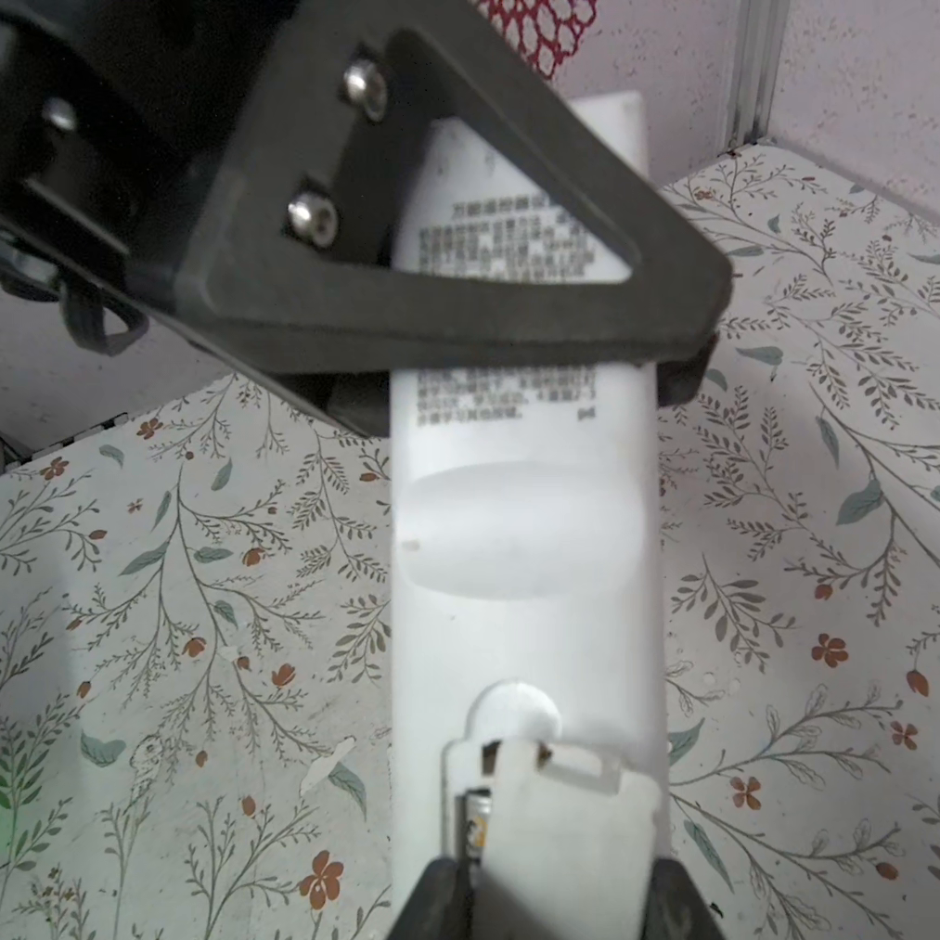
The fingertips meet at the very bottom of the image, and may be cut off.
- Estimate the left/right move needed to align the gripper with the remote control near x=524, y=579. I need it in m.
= left: 0.004
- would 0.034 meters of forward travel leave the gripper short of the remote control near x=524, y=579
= no
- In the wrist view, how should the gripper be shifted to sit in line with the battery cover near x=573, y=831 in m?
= right: 0.004, up: 0.014
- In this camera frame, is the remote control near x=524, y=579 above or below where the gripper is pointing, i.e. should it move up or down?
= up
